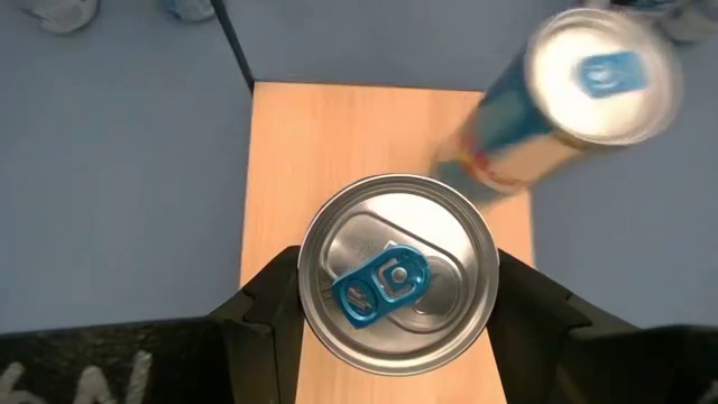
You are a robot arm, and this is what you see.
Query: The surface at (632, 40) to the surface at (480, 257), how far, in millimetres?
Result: approx 105 mm
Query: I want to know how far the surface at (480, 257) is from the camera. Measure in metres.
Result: 0.090 m from the camera.
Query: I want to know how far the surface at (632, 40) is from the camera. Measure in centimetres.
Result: Its depth is about 12.9 cm.
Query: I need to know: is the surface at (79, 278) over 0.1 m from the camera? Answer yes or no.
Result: Yes
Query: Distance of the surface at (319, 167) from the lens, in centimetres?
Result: It's 25.0 cm away.
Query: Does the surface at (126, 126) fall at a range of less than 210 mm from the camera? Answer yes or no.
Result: No
